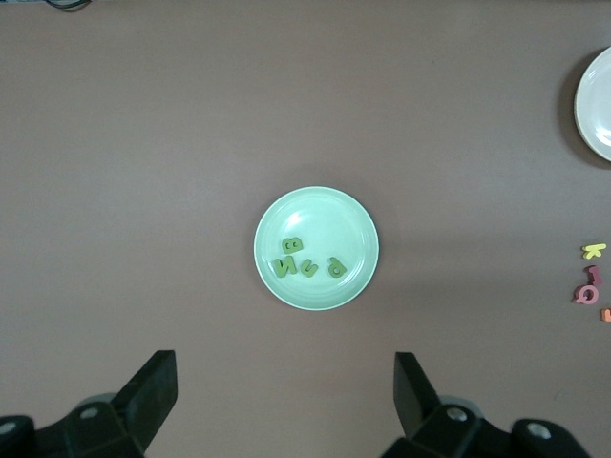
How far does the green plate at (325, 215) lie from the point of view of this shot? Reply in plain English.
The camera sees the green plate at (325, 215) at a depth of 61.3 cm.

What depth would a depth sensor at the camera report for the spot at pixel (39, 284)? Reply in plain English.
Looking through the camera, the spot at pixel (39, 284) is about 62.8 cm away.

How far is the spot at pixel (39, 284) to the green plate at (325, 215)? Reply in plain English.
The straight-line distance between the spot at pixel (39, 284) and the green plate at (325, 215) is 50.2 cm.

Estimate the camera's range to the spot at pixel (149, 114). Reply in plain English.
The distance from the camera to the spot at pixel (149, 114) is 61.0 cm.

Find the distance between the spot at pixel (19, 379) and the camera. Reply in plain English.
Seen from the camera, the spot at pixel (19, 379) lies at a depth of 63.8 cm.

